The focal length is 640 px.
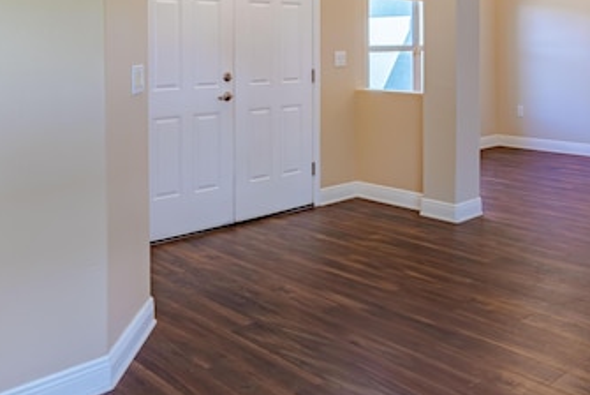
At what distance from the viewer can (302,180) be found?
5.20m

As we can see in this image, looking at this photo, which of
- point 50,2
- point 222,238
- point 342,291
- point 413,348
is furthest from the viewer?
point 222,238

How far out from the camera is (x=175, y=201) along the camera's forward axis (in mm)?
4449

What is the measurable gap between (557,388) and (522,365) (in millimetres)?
201

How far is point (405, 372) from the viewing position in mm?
2620

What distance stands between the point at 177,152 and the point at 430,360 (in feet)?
7.81

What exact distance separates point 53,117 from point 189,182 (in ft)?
7.41

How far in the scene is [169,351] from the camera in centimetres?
284

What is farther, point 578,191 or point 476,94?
point 578,191

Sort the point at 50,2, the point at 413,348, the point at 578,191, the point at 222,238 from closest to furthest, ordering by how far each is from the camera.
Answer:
the point at 50,2 → the point at 413,348 → the point at 222,238 → the point at 578,191

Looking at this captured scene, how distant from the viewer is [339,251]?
4163 millimetres

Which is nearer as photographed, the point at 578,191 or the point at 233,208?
the point at 233,208

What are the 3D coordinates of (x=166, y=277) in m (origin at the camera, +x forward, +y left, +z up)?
(3.75, 0.73, -0.45)

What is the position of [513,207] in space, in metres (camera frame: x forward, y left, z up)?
(5.24, -1.81, -0.08)

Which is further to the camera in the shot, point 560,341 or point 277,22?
point 277,22

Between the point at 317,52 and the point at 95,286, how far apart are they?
316 centimetres

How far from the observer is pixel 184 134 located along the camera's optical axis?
4.42 m

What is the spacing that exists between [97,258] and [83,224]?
0.15 metres

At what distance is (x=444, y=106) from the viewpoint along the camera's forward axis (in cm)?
469

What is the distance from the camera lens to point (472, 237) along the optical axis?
4.43m

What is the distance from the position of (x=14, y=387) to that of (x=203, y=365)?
71 cm

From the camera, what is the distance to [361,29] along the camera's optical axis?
17.9 ft

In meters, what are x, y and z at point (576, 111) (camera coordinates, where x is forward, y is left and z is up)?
(7.70, -3.50, 1.06)
